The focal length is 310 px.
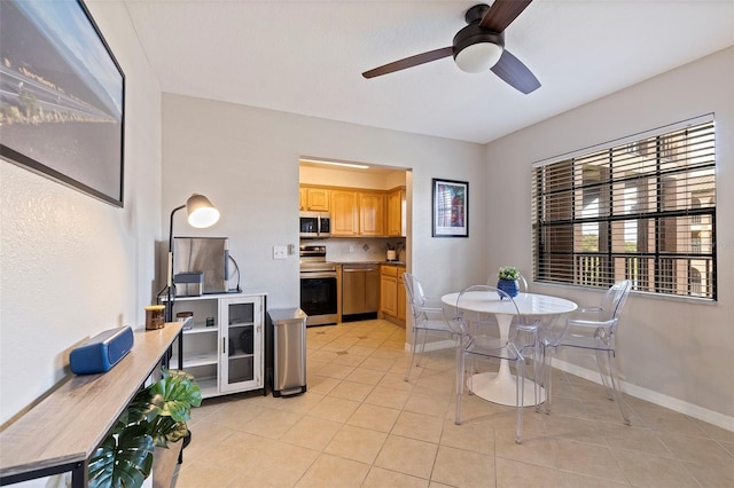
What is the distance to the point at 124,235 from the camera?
5.31 feet

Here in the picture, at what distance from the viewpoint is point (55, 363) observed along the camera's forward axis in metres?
0.94

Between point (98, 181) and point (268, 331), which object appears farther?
point (268, 331)

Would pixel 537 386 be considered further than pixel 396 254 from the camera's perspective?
No

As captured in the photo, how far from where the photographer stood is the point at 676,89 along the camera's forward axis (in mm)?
2326

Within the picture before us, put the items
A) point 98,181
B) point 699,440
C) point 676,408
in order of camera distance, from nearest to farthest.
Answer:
point 98,181, point 699,440, point 676,408

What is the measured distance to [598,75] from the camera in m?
2.38

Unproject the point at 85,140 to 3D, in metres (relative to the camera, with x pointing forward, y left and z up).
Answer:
(1.09, 0.99, 0.37)

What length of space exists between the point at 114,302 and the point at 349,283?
369 centimetres

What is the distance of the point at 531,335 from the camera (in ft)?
8.19

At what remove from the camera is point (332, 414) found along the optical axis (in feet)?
7.53

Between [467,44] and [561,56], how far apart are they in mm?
939

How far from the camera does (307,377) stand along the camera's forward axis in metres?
2.94

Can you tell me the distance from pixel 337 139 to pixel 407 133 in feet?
2.90

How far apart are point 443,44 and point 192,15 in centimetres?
151

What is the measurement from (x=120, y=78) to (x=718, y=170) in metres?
3.68

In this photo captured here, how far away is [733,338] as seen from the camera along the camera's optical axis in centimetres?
204

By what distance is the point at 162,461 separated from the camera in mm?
1512

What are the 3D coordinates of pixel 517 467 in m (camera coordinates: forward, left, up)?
(1.72, -0.84, -1.24)

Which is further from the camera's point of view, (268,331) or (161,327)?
(268,331)

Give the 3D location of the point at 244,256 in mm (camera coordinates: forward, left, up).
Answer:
(2854, 1125, -111)

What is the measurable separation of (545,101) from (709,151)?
121 centimetres

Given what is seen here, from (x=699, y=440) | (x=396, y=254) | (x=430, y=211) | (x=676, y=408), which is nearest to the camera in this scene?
(x=699, y=440)
